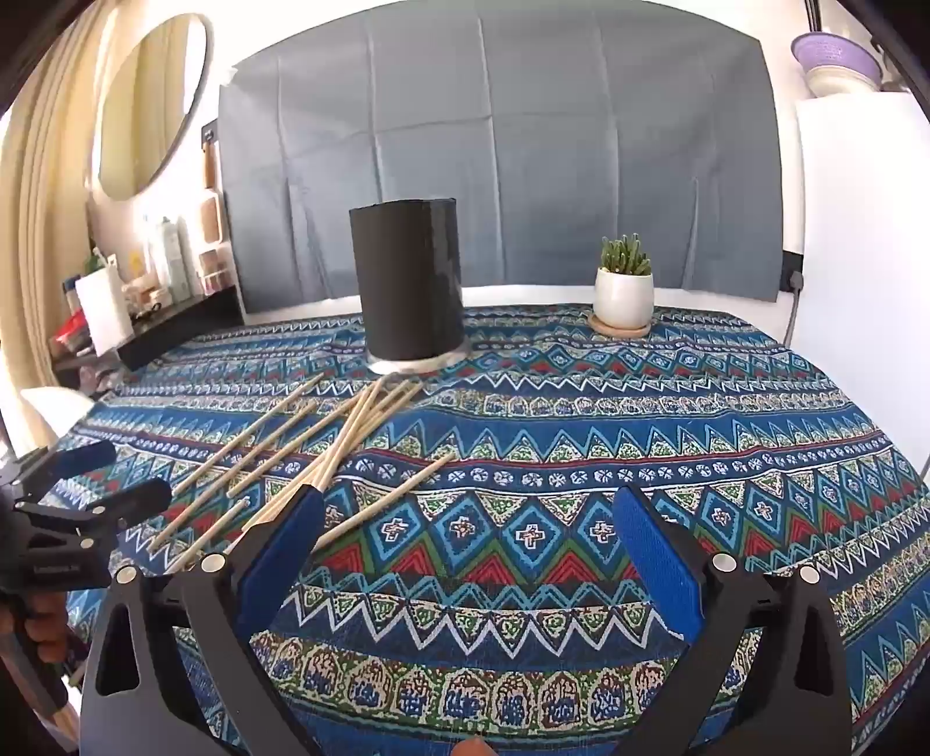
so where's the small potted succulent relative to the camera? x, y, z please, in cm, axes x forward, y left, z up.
(37.3, -18.6, 10.6)
